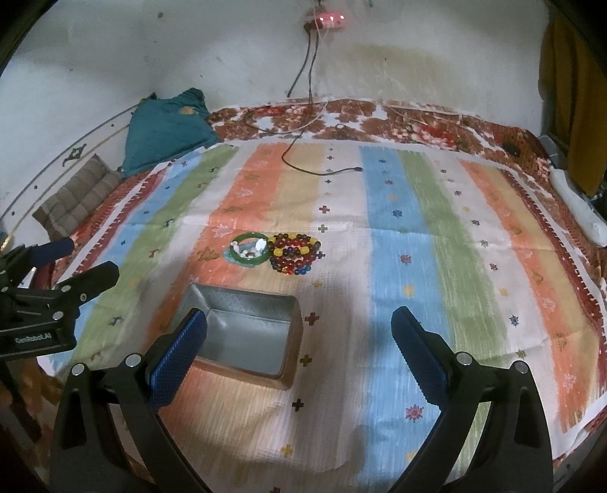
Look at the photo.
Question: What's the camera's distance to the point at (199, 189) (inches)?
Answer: 21.4 in

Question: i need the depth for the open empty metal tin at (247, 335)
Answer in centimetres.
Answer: 28.0 cm

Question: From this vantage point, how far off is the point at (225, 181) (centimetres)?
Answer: 55.9 cm

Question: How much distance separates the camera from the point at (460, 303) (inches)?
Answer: 11.2 in

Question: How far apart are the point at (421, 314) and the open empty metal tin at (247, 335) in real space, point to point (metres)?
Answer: 0.236 m

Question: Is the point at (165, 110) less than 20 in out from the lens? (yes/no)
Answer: no

